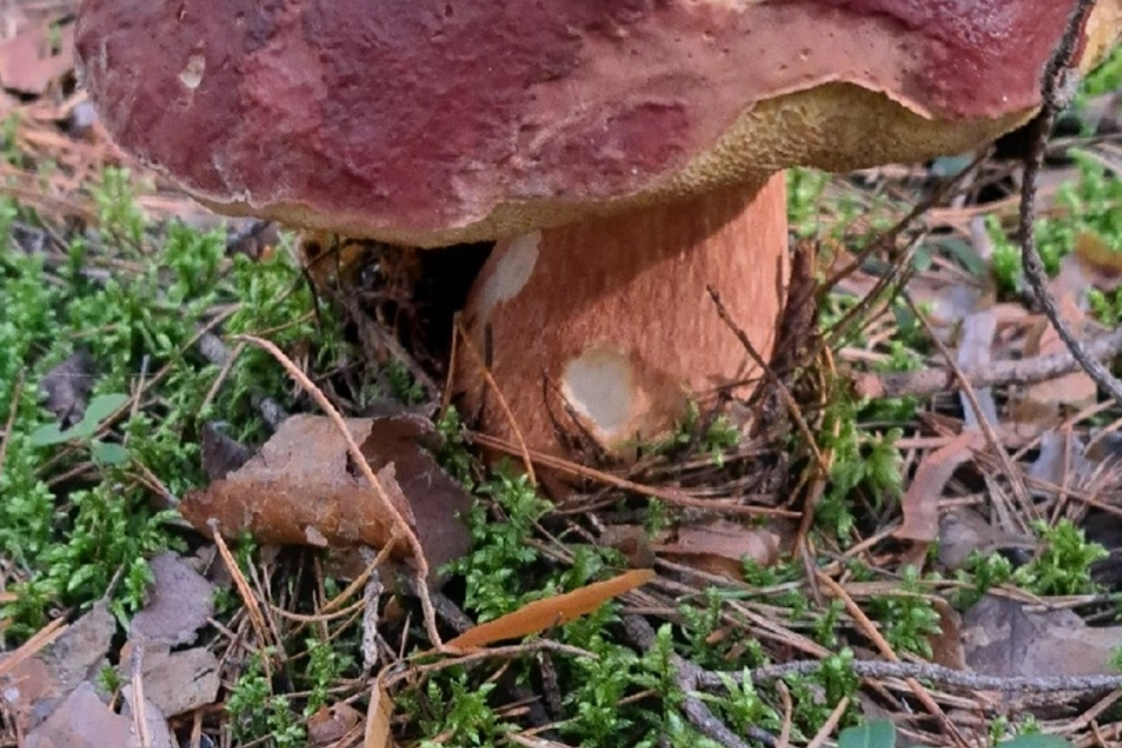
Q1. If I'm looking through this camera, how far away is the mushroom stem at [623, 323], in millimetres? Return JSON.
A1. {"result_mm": 378}

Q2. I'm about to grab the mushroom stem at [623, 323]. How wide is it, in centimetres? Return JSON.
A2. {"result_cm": 3.9}

